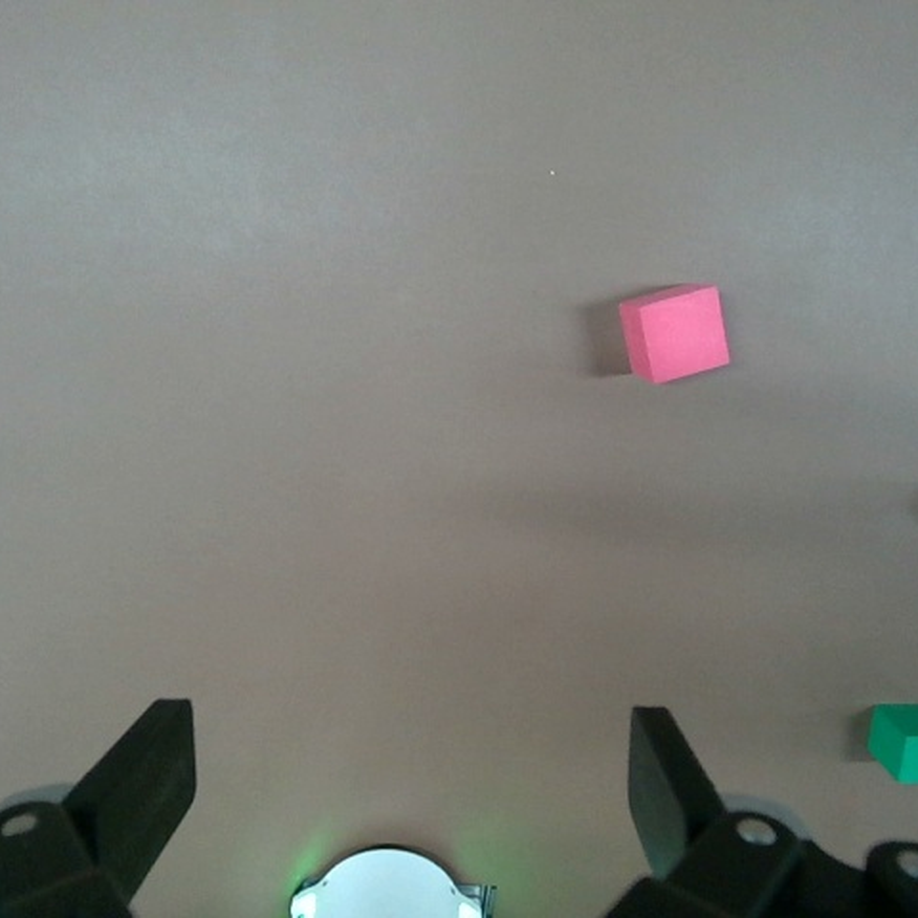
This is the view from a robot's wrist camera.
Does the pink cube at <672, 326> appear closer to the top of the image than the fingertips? Yes.
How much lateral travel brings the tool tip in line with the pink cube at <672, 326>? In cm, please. With respect to the gripper tips, the lateral displacement of the pink cube at <672, 326> is 16.6 cm right.
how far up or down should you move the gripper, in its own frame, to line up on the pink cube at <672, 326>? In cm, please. The gripper's vertical error to the pink cube at <672, 326>, expressed in its own frame, is 13.2 cm up.
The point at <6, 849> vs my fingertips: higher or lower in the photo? In the photo, the point at <6, 849> appears lower than the fingertips.
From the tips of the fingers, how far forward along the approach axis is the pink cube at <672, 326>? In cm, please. The remaining forward travel before the fingers are even with the pink cube at <672, 326> is 39.3 cm.
